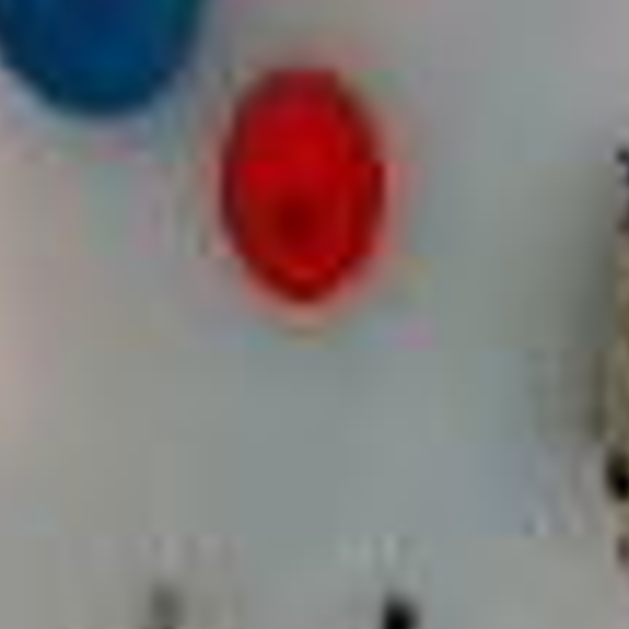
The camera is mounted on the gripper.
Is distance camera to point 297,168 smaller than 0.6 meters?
yes
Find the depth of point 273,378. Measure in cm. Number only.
30.8
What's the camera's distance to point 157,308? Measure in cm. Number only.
30.5
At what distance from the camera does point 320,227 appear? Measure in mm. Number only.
267
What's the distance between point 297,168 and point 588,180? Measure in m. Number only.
0.093
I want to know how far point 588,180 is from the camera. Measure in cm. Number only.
26.8
